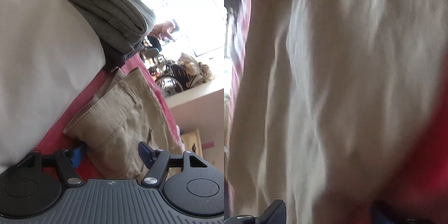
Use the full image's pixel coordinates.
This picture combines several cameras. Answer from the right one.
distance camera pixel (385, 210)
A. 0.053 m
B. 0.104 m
B.
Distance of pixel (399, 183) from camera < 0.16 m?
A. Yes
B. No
A.
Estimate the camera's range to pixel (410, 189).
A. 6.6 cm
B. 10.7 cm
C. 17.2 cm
B.
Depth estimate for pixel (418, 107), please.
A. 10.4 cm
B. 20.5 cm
A.
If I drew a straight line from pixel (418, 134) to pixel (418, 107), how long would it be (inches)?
0.4 in.
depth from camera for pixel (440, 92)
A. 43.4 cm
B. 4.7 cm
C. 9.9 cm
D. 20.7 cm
C.
